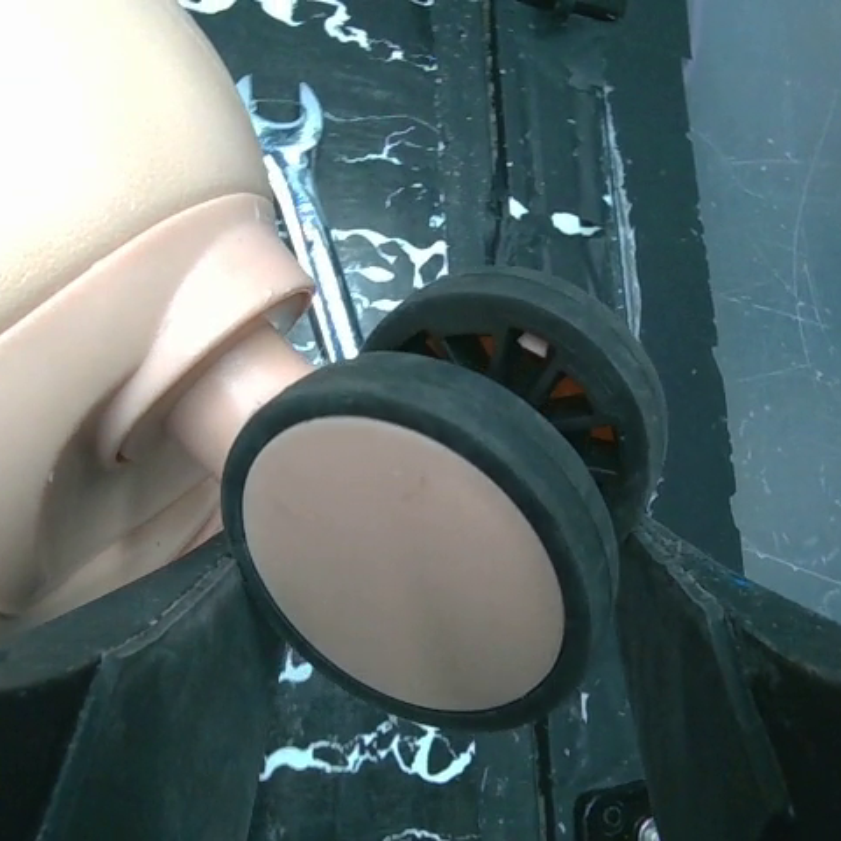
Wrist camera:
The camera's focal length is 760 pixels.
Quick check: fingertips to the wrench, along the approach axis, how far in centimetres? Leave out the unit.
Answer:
24.2
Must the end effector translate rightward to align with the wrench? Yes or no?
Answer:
No
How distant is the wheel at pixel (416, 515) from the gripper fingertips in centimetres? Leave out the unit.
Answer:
5.2
